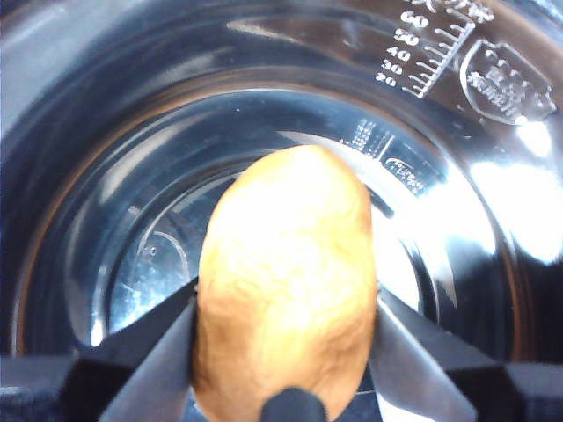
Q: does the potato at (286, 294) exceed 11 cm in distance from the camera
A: no
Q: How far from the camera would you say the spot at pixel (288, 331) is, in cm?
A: 9 cm
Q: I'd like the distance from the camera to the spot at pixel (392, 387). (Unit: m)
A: 0.11 m
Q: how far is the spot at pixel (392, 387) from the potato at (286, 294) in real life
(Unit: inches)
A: 2 in
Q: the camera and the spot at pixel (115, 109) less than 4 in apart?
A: no
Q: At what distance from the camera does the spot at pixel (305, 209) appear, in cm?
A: 10 cm
